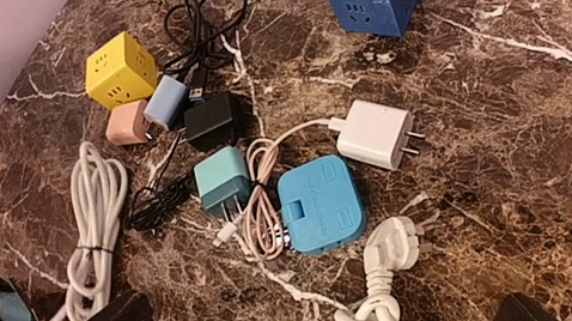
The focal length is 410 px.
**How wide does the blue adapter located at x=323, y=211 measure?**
5.7 cm.

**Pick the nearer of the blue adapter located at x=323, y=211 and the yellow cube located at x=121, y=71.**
The blue adapter.

